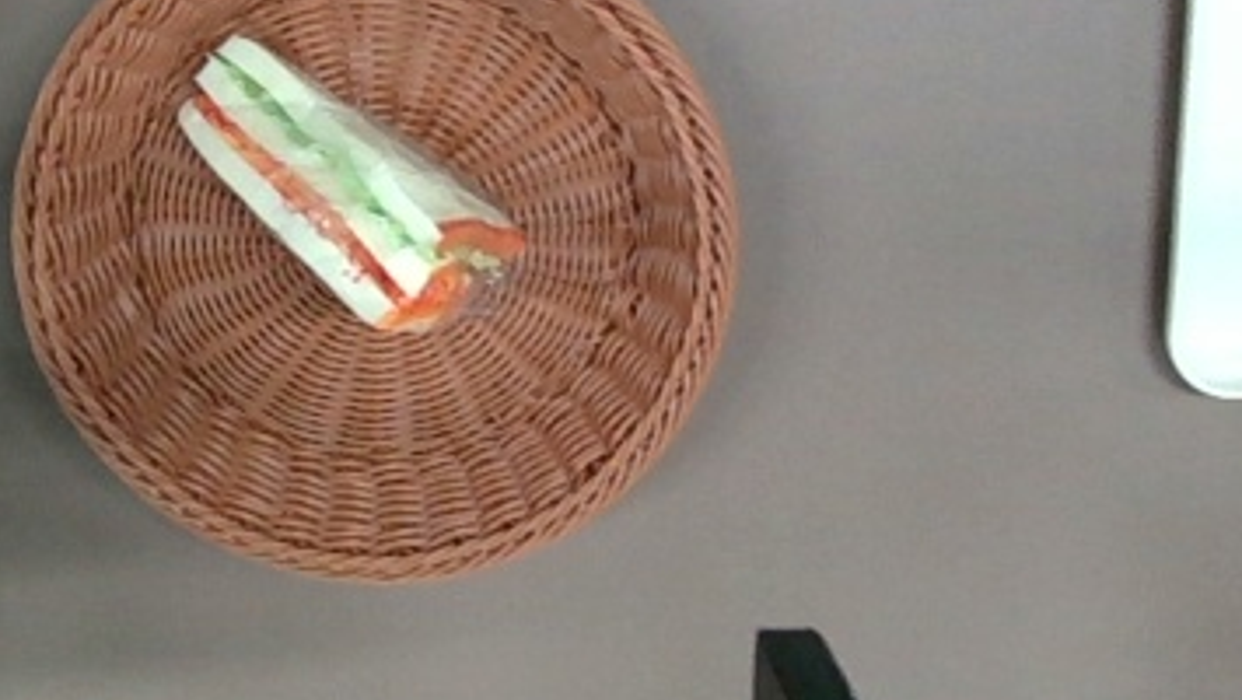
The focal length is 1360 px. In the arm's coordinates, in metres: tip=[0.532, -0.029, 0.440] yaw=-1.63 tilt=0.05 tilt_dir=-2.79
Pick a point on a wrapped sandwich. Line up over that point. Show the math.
Wrapped sandwich: pixel (348, 187)
Going straight down, the gripper lands at: (482, 111)
Error right in the image ≈ -0.049 m
Error up in the image ≈ -0.017 m
Image right, in the arm's axes = (cos(yaw), sin(yaw)) = (cos(-1.63), sin(-1.63)) = (-0.059, -0.998)
Image up, in the arm's axes = (-sin(yaw), cos(yaw)) = (0.998, -0.059)
Move = error right · image right + error up · image up = -0.049 · (-0.059, -0.998) + (-0.017) · (0.998, -0.059) = (-0.014, 0.050) m
Goal = tip + move = (0.532, -0.029) + (-0.014, 0.050) = (0.518, 0.021) m
Distance to move = √((-0.014)² + 0.050²) = 0.052 m
Lined up to begin with (within 0.02 m)? 0.052 ≥ 0.02, so no
